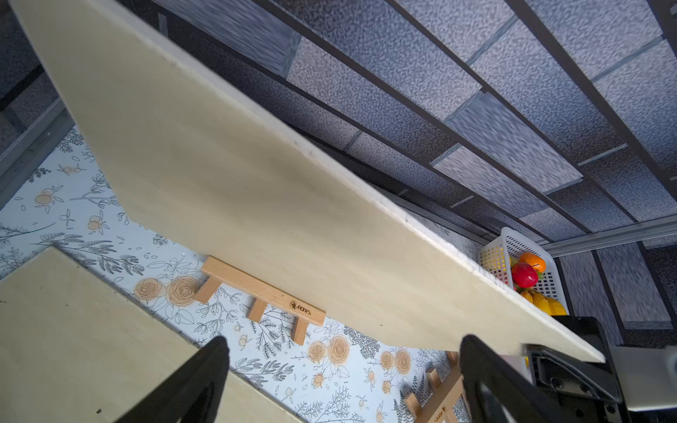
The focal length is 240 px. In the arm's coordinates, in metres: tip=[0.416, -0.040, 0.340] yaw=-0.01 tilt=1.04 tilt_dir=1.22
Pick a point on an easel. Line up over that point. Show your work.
Easel: at (222, 272)
Where the gripper would land: (232, 342)
Error right in the image ≈ -0.036 m
Error up in the image ≈ 0.076 m
Image right, in the arm's axes = (cos(yaw), sin(yaw)) = (cos(-0.01), sin(-0.01)) = (1.000, -0.010)
Image up, in the arm's axes = (-sin(yaw), cos(yaw)) = (0.010, 1.000)
Move = error right × image right + error up × image up = -0.036 × (1.000, -0.010) + 0.076 × (0.010, 1.000) = (-0.035, 0.076) m
Target = tip + move = (0.416, -0.040) + (-0.035, 0.076) = (0.381, 0.036) m
Length of the move = √((-0.035)² + 0.076²) = 0.084 m
Lined up already (within 0.02 m)? 0.084 ≥ 0.02, so no
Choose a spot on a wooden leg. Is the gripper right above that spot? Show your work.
Wooden leg: at (257, 309)
Where the gripper would land: (232, 342)
Error right in the image ≈ 0.028 m
Error up in the image ≈ 0.042 m
Image right, in the arm's axes = (cos(yaw), sin(yaw)) = (cos(-0.01), sin(-0.01)) = (1.000, -0.010)
Image up, in the arm's axes = (-sin(yaw), cos(yaw)) = (0.010, 1.000)
Move = error right × image right + error up × image up = 0.028 × (1.000, -0.010) + 0.042 × (0.010, 1.000) = (0.028, 0.042) m
Target = tip + move = (0.416, -0.040) + (0.028, 0.042) = (0.444, 0.002) m
Length of the move = √(0.028² + 0.042²) = 0.050 m
Lined up (within 0.02 m)? 0.050 ≥ 0.02, so no
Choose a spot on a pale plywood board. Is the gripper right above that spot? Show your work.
Pale plywood board: at (212, 173)
Where the gripper would land: (232, 342)
Error right in the image ≈ -0.064 m
Error up in the image ≈ 0.089 m
Image right, in the arm's axes = (cos(yaw), sin(yaw)) = (cos(-0.01), sin(-0.01)) = (1.000, -0.010)
Image up, in the arm's axes = (-sin(yaw), cos(yaw)) = (0.010, 1.000)
Move = error right × image right + error up × image up = -0.064 × (1.000, -0.010) + 0.089 × (0.010, 1.000) = (-0.063, 0.090) m
Target = tip + move = (0.416, -0.040) + (-0.063, 0.090) = (0.353, 0.050) m
Length of the move = √((-0.063)² + 0.090²) = 0.110 m
Lined up (within 0.02 m)? 0.110 ≥ 0.02, so no
